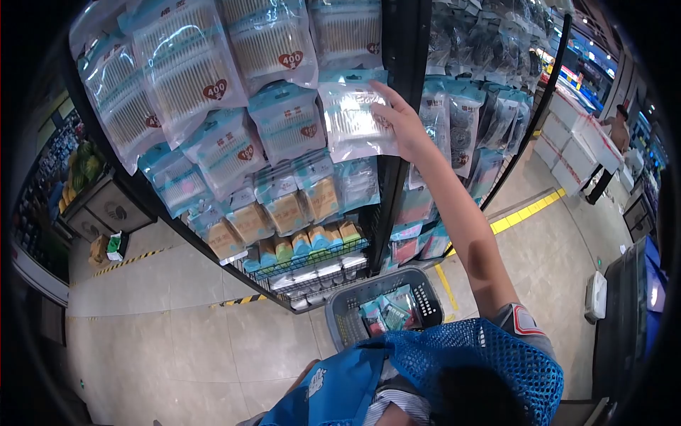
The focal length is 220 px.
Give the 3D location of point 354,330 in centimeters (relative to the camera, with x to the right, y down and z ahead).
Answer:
(7.0, 65.4, 118.0)

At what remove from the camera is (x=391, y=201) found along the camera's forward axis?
531 mm

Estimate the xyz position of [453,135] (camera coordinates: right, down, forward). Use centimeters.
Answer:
(24.5, -18.9, 41.0)

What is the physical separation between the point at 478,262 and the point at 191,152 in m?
0.457

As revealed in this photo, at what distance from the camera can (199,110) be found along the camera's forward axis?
7.98 inches

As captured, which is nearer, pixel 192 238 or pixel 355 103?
pixel 355 103

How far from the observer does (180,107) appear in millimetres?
186

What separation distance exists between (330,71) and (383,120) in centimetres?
10.8

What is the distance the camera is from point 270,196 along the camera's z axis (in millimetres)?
434

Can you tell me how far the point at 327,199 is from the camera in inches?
20.19

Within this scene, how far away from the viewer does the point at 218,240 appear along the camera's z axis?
1.476 ft

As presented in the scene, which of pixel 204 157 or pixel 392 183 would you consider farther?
pixel 392 183

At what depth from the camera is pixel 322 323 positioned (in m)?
1.289

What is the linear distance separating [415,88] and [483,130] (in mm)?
364

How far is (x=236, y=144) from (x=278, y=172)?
5.57 inches

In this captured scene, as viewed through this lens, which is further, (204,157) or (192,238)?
(192,238)

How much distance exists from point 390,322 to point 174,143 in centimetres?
118.6

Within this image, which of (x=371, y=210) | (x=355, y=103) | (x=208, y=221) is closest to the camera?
(x=355, y=103)

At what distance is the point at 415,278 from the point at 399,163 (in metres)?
0.784

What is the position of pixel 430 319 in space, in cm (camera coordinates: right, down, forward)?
(44.4, 49.8, 94.9)

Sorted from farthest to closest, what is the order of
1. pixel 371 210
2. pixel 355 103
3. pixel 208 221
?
pixel 371 210
pixel 208 221
pixel 355 103

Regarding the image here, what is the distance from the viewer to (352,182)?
0.530 meters

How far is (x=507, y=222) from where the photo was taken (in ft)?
5.073
